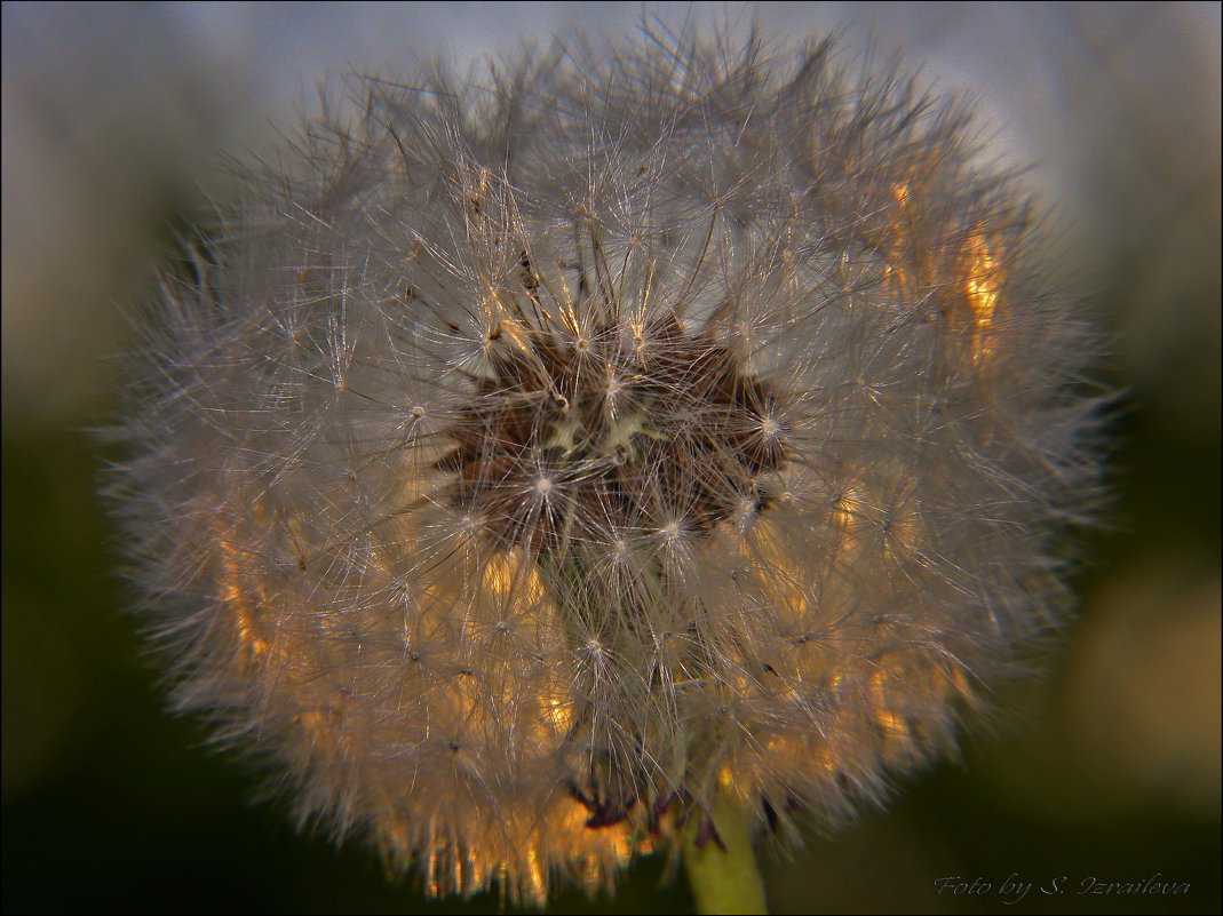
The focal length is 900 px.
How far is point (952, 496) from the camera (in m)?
0.041
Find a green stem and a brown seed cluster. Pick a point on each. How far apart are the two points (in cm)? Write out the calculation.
Green stem: at (724, 862), depth ≈ 4.3 cm
Brown seed cluster: at (610, 436), depth ≈ 3.8 cm
Offset across the image ≈ 2.1 cm
Depth offset = 4.3 - 3.8 = 0.5 cm
Straight-line distance = sqrt(offset across the image^2 + depth offset^2) = sqrt(2.1^2 + 0.5^2) = 2.2 cm
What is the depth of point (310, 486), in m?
0.040
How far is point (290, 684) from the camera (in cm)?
4.2
